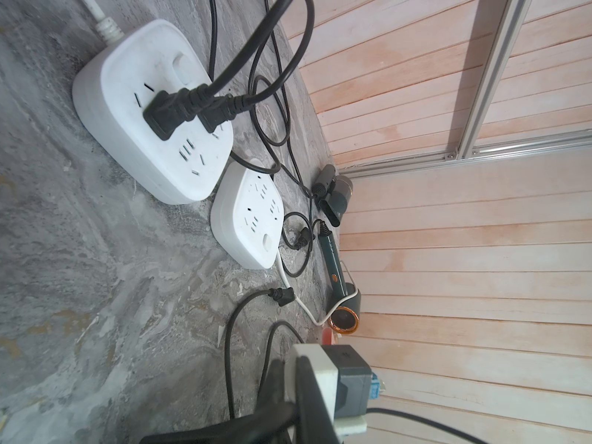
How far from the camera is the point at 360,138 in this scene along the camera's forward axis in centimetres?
75.3

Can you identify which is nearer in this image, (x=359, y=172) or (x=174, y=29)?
(x=174, y=29)

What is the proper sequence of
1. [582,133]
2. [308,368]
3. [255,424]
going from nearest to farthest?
1. [255,424]
2. [308,368]
3. [582,133]

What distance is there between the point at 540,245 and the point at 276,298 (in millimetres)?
739

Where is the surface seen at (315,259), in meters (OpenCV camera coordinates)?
(0.040, 0.076, 0.532)

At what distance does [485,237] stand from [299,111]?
0.61 meters

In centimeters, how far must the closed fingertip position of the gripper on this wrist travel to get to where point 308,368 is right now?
0.9

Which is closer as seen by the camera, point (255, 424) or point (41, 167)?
point (255, 424)

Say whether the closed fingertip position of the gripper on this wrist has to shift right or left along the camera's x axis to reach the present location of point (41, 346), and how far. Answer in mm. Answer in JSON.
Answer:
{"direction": "left", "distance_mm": 121}

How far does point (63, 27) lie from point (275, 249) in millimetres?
227

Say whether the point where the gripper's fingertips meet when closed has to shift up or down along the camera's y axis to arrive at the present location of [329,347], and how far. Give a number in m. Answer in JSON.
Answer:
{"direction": "down", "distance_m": 0.030}

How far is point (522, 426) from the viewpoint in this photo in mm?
568

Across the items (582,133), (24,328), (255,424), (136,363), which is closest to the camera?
(255,424)

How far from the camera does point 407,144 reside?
77.2 centimetres

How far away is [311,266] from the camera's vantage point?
50.3 centimetres

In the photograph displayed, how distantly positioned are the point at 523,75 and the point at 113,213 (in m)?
0.78

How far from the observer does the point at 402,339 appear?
698 millimetres

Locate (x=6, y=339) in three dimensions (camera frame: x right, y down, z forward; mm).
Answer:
(-128, 48, 105)

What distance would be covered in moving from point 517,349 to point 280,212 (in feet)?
2.31

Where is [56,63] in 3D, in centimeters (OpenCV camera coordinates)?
(-12.7, -7.9, 13.1)

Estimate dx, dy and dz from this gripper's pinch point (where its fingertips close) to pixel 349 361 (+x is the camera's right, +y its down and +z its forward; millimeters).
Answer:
(37, 33, 66)

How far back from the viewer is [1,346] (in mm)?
103

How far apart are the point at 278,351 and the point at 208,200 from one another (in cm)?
22.7

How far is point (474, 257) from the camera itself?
699 millimetres

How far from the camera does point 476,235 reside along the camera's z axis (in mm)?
713

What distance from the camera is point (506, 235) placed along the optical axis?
2.261 ft
